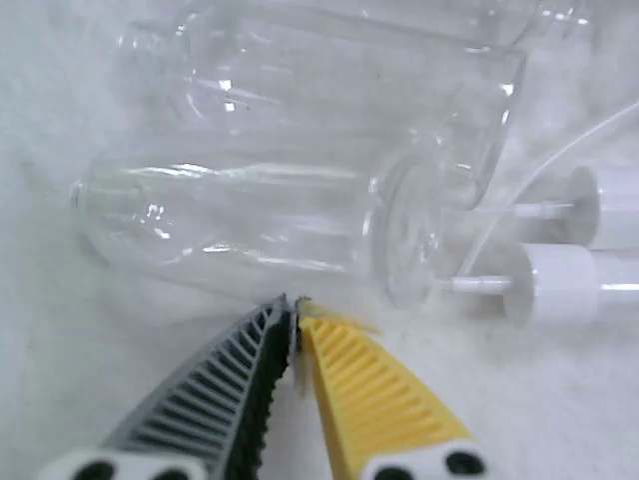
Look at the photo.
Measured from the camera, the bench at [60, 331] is 0.160 meters away.
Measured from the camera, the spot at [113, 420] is 0.151 meters away.
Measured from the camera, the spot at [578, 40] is 0.153 meters away.
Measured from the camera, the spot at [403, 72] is 0.161 meters away.
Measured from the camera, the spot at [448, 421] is 0.089 meters away.
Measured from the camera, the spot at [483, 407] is 0.136 meters away.
